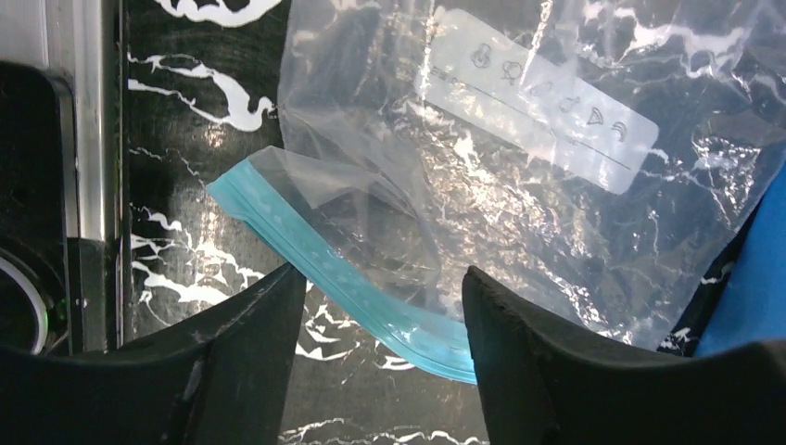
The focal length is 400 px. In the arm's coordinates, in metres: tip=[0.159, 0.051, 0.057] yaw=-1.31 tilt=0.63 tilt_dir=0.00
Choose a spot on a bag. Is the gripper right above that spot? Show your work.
Bag: pixel (519, 185)
Where the gripper would land: (365, 241)
Offset right in the image ≈ 0.077 m
Offset up in the image ≈ 0.024 m
Image right, in the arm's axes = (cos(yaw), sin(yaw)) = (cos(-1.31), sin(-1.31)) = (0.258, -0.966)
Image up, in the arm's axes = (-sin(yaw), cos(yaw)) = (0.966, 0.258)
Move = offset right × image right + offset up × image up = 0.077 × (0.258, -0.966) + 0.024 × (0.966, 0.258) = (0.043, -0.068) m
Goal = tip + move = (0.159, 0.051) + (0.043, -0.068) = (0.202, -0.017) m
Length of the move = √(0.043² + (-0.068)²) = 0.080 m
Lined up (within 0.02 m)? 0.080 ≥ 0.02, so no
